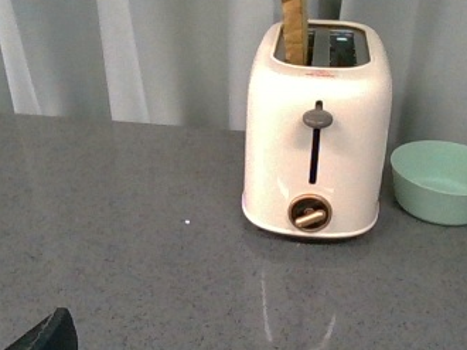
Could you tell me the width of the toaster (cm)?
12.3 cm
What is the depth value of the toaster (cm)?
45.2 cm
